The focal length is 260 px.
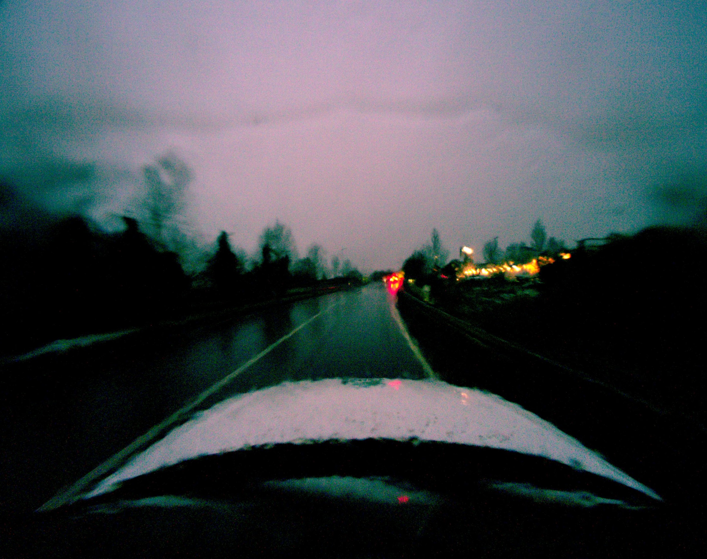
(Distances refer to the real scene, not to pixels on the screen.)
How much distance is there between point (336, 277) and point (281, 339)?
50065 mm

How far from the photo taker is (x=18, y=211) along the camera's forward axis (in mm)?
20763

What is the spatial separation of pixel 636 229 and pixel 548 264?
27048 mm

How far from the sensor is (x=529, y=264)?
39.0 m

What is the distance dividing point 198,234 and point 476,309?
50.5ft

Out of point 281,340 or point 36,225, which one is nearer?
point 281,340

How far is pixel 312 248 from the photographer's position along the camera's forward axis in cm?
4249

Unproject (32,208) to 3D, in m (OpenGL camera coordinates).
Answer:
(-26.04, 5.43, -21.12)

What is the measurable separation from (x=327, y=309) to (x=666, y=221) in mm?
13166

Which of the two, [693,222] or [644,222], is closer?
[693,222]

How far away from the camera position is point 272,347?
6.05m

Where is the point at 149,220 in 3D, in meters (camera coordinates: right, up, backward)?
(-9.42, 2.54, -11.94)

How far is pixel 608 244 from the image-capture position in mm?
10628

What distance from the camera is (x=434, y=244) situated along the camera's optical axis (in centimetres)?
2450

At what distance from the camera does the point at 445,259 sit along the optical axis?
2425cm

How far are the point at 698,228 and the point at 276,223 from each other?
2696 centimetres

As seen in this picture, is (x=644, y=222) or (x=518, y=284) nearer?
(x=644, y=222)

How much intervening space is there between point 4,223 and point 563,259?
5272cm

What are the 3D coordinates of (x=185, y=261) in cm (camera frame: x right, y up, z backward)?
(-808, 76, -1232)

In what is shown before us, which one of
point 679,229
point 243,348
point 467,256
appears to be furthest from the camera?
point 467,256

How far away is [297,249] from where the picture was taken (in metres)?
27.6

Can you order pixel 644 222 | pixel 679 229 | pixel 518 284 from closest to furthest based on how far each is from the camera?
pixel 679 229
pixel 644 222
pixel 518 284

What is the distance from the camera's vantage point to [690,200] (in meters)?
8.08
